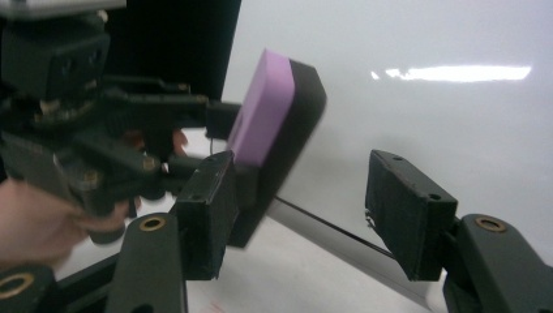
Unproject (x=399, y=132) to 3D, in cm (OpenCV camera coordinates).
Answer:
(8.2, -1.6, 18.7)

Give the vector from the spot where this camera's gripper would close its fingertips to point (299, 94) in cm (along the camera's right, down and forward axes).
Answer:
(0.1, -3.2, 0.3)

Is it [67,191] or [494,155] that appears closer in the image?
[67,191]

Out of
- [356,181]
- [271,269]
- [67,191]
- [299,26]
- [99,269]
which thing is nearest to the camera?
[99,269]

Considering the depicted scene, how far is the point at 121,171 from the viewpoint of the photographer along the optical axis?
0.127 metres

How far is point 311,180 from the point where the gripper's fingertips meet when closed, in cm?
12.6

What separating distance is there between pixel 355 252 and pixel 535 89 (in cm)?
15.3

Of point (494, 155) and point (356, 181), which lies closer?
point (494, 155)

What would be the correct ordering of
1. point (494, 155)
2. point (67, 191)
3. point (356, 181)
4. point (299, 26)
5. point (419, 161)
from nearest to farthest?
point (67, 191)
point (494, 155)
point (419, 161)
point (356, 181)
point (299, 26)

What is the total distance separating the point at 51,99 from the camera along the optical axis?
5.33 inches

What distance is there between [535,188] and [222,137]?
17.4 cm

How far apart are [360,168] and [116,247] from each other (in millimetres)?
280

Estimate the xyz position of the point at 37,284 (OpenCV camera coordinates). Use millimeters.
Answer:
(-44, 24, 52)

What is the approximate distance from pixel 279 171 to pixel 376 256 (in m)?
0.132

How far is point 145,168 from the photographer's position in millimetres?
123

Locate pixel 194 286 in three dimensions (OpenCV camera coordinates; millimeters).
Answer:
(-70, 112, 243)

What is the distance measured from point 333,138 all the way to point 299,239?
0.311 feet

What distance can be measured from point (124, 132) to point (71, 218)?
0.212 feet

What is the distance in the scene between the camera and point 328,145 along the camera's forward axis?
0.228m

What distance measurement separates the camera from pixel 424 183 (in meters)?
0.076

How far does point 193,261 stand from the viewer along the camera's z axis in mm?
70

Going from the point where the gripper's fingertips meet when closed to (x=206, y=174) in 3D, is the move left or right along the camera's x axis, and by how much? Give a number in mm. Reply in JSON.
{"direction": "left", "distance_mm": 29}

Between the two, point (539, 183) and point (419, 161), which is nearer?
point (539, 183)

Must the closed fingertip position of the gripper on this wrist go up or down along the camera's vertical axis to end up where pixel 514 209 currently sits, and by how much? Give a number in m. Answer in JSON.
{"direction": "down", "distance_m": 0.020}

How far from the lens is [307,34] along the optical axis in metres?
0.256

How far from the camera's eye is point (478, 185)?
0.153m

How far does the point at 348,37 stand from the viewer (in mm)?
223
